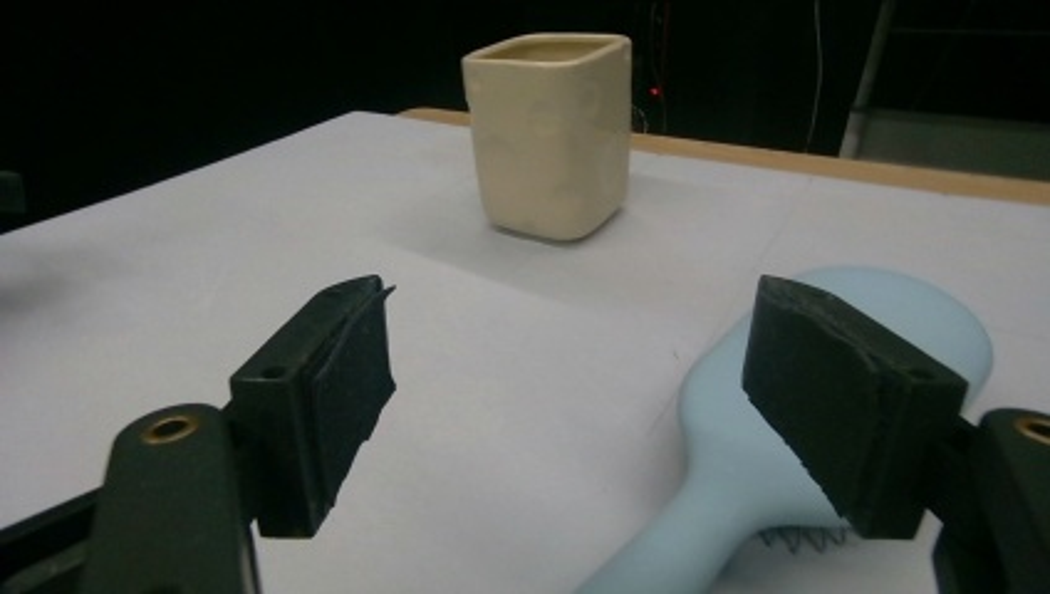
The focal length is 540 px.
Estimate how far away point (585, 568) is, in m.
0.166
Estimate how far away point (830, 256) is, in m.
0.298
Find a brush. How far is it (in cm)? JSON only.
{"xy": [749, 491], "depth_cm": 14.7}
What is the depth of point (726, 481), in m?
0.149
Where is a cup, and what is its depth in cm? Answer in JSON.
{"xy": [548, 80], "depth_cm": 27.4}
